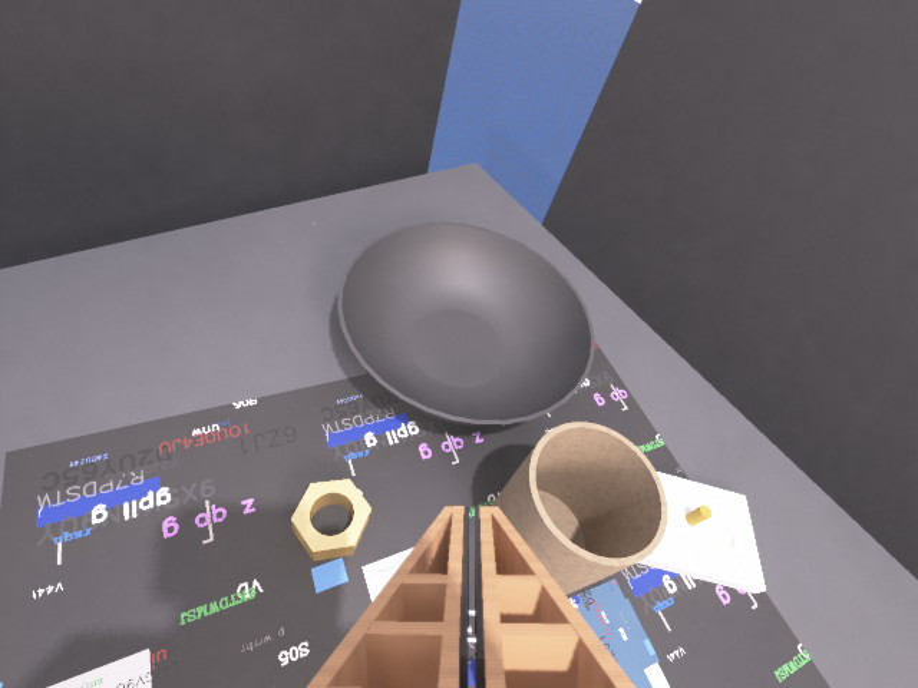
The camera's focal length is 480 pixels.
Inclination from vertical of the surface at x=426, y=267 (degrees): 46
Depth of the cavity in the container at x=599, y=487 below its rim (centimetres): 8.8
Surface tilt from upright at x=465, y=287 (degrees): 57
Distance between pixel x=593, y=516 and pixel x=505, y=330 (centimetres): 16.7
